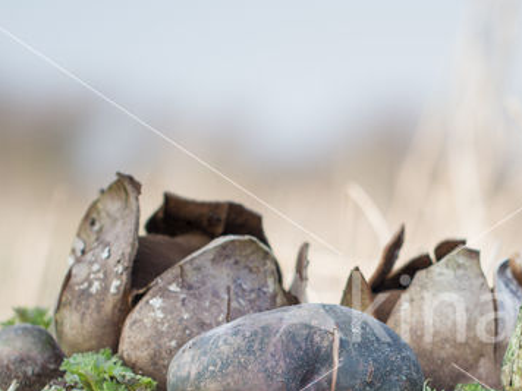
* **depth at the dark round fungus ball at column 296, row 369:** 360 mm
